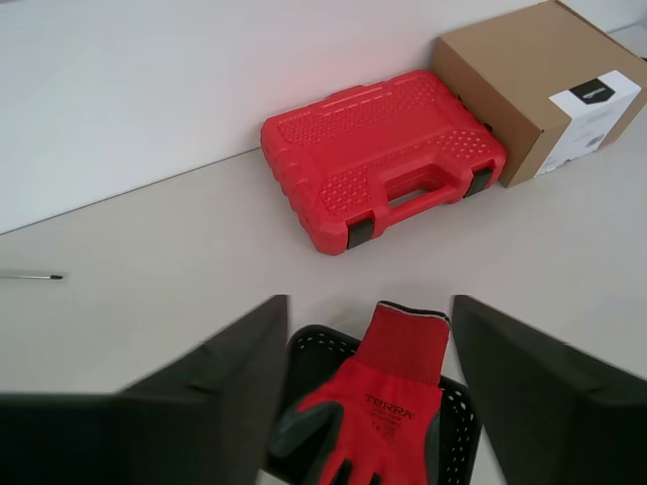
<question>How far off is the glove at pixel (389, 389) from the surface at (501, 207) in cm?</question>
<answer>31.4</answer>
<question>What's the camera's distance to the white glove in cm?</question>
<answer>Can't see any white glove</answer>
<question>Give a pixel on the basket, and its distance along the optical axis in cm.</question>
<answer>(459, 433), 36.8 cm</answer>
